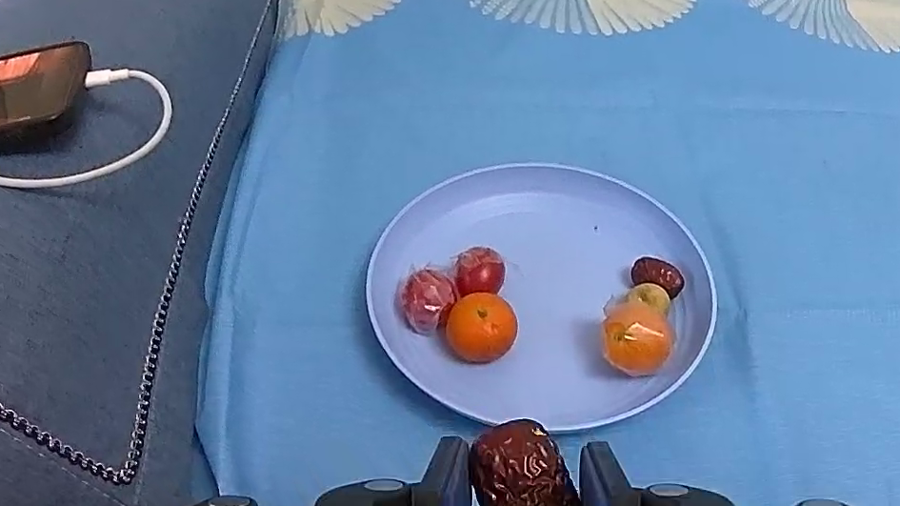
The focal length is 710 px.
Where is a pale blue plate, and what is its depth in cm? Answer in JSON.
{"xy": [568, 230], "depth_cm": 46.4}
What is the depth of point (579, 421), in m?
0.369
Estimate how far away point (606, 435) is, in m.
0.369
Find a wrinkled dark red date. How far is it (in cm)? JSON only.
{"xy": [520, 475], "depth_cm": 13.4}
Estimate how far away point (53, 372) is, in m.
0.248
